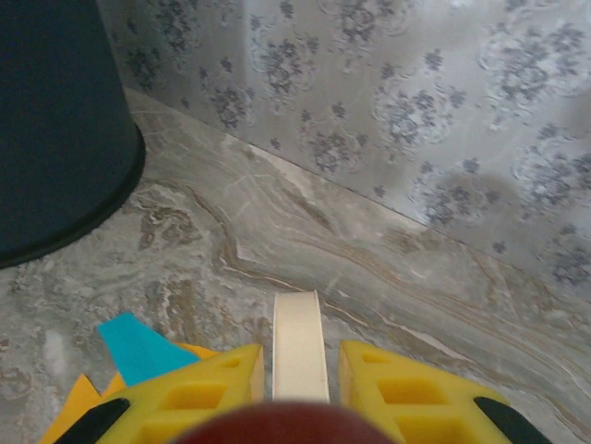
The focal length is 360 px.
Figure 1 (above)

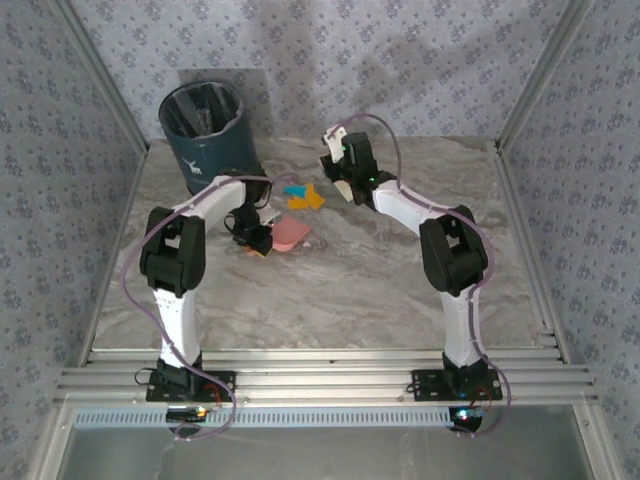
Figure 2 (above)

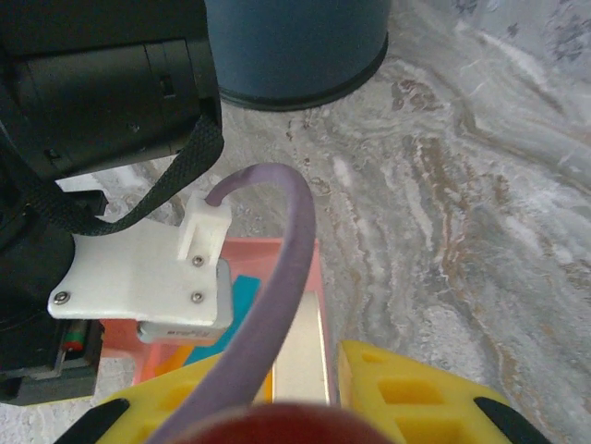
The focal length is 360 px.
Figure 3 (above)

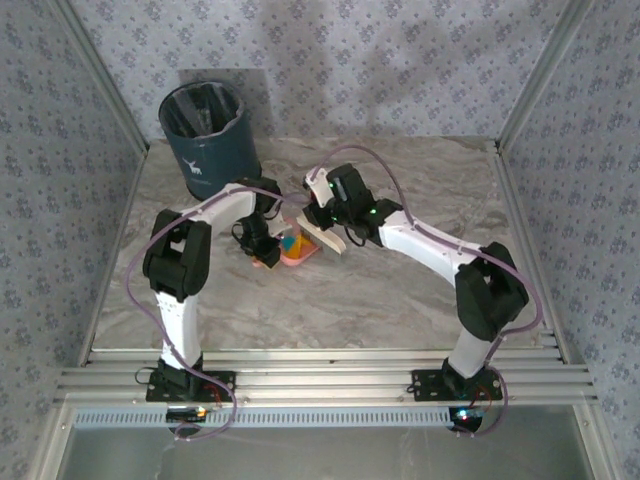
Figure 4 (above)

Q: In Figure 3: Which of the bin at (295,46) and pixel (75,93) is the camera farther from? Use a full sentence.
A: Between pixel (75,93) and the bin at (295,46), the one that lies farther from the camera is the bin at (295,46).
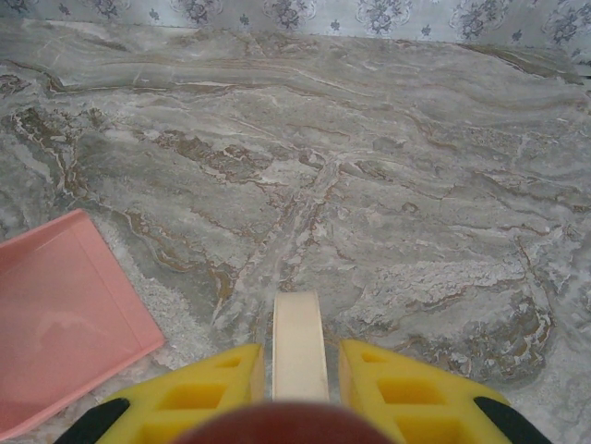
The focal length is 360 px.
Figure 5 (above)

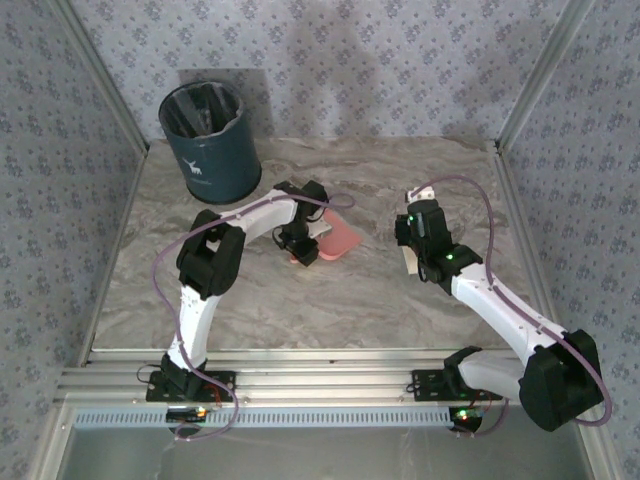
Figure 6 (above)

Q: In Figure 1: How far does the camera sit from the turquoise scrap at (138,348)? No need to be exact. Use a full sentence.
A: Relative to the camera, the turquoise scrap at (138,348) sits at a depth of 244 mm.
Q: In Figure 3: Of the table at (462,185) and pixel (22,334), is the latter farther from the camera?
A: no
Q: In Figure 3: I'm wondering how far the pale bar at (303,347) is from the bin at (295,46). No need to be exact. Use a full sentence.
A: The pale bar at (303,347) lies at a distance from the bin at (295,46) of about 279 mm.
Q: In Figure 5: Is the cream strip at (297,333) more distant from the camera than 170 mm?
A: no
